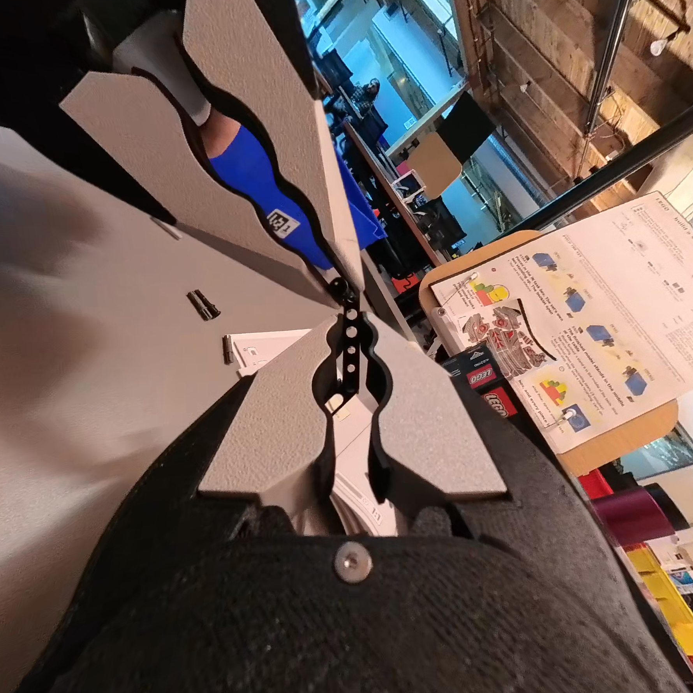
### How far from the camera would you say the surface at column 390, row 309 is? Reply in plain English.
The estimated depth of the surface at column 390, row 309 from the camera is 65 centimetres.

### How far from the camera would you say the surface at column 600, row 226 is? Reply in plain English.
The estimated depth of the surface at column 600, row 226 from the camera is 49 centimetres.

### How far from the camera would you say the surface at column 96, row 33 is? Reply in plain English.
The estimated depth of the surface at column 96, row 33 from the camera is 9 centimetres.

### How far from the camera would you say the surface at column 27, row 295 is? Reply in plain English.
The estimated depth of the surface at column 27, row 295 from the camera is 15 centimetres.

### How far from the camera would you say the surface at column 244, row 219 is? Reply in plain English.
The estimated depth of the surface at column 244, row 219 from the camera is 11 centimetres.

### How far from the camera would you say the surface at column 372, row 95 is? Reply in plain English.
The estimated depth of the surface at column 372, row 95 from the camera is 420 centimetres.

